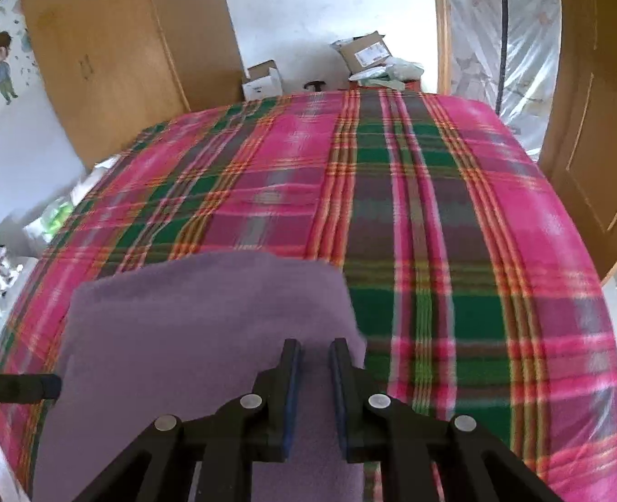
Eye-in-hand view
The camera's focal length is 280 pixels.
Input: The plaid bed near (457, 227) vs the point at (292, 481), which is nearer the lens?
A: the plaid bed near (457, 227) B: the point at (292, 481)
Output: B
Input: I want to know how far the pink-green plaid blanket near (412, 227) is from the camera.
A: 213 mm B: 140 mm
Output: A
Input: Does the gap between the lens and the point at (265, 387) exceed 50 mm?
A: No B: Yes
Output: B
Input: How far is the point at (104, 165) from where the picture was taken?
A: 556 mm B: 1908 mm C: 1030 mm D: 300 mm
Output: A
